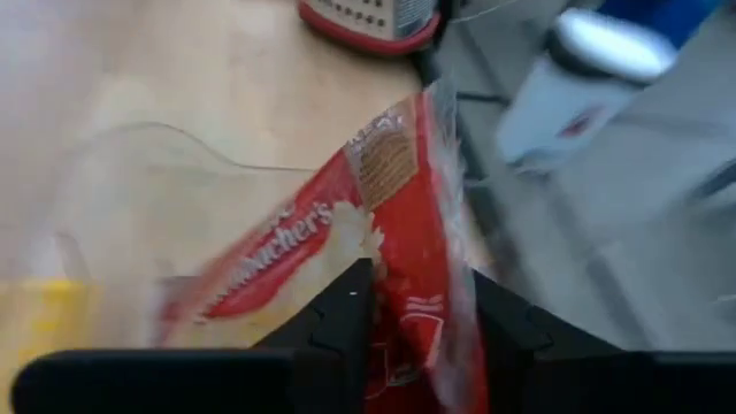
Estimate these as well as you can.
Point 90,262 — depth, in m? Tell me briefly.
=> Seen from the camera, point 90,262 lies at a depth of 0.216 m.
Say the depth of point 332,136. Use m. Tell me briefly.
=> Point 332,136 lies at roughly 0.333 m from the camera.
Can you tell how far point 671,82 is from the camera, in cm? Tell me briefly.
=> Measured from the camera, point 671,82 is 283.1 cm away.
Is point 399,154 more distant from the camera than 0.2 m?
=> no
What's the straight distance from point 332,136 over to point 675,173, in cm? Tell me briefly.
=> A straight line from point 332,136 to point 675,173 would be 244.0 cm long.
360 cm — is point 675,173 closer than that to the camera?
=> yes
